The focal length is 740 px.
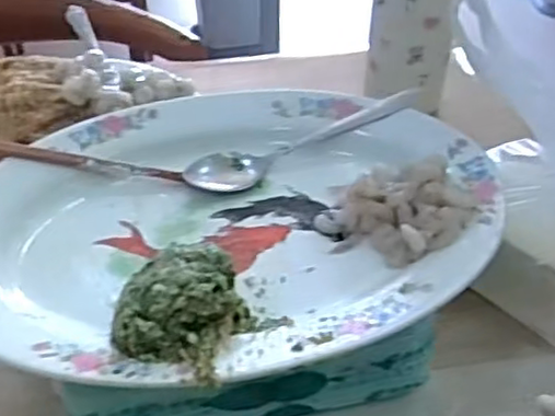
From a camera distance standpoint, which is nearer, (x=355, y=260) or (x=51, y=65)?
(x=355, y=260)

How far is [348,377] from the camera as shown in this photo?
0.444m

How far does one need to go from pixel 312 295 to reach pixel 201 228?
0.094 meters

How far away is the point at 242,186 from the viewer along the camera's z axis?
498mm

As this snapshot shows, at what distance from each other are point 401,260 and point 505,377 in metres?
0.142

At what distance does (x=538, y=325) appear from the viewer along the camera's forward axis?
509 mm

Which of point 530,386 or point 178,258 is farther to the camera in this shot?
point 530,386

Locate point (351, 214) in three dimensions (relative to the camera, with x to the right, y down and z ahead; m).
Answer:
(0.047, 0.004, 0.466)

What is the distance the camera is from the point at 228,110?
0.545 m

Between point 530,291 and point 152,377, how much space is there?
0.274 metres

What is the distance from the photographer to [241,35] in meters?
2.064

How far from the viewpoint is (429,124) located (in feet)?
1.708

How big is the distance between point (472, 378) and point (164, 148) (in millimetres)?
269

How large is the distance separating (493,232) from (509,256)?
0.075 meters

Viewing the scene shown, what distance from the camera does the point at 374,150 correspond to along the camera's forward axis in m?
0.511

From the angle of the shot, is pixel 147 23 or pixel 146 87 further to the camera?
pixel 147 23

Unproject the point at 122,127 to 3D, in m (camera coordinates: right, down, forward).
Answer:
(-0.111, -0.058, 0.524)

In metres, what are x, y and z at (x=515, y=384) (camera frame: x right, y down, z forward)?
(0.163, 0.122, 0.512)

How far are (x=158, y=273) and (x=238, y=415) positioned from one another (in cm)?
10.9

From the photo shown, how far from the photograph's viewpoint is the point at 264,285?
0.438 m

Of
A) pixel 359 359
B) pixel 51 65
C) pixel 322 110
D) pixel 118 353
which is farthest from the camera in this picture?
pixel 51 65

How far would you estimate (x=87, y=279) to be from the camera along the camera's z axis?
1.424 ft

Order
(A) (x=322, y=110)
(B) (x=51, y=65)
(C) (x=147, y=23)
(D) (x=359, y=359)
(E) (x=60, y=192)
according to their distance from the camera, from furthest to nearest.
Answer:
(C) (x=147, y=23) > (B) (x=51, y=65) > (A) (x=322, y=110) > (E) (x=60, y=192) > (D) (x=359, y=359)
